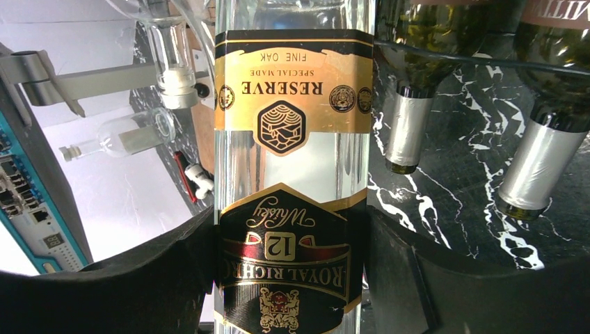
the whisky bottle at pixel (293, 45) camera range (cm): 10.6
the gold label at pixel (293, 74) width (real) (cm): 5.8
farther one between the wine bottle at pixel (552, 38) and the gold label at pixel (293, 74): wine bottle
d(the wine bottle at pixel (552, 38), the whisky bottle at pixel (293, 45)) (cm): 13.3
